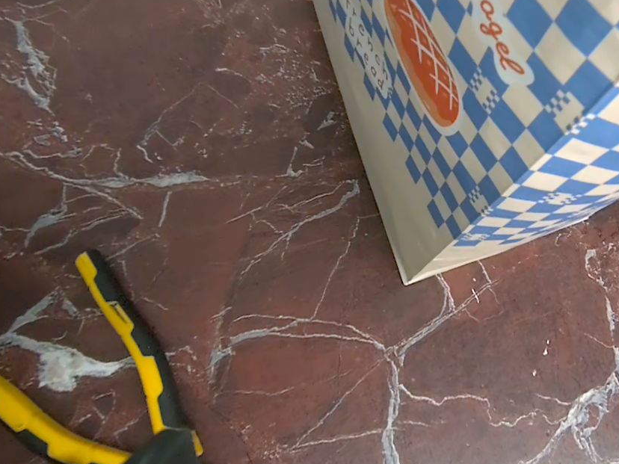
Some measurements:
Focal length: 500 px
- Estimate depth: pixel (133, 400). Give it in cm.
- Around 32.5 centimetres.
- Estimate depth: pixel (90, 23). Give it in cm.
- 37.7 centimetres.
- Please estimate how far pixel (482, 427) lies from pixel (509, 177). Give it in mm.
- Close to 213 millimetres.
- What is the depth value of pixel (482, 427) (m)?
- It's about 0.318 metres away.
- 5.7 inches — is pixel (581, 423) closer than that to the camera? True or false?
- false
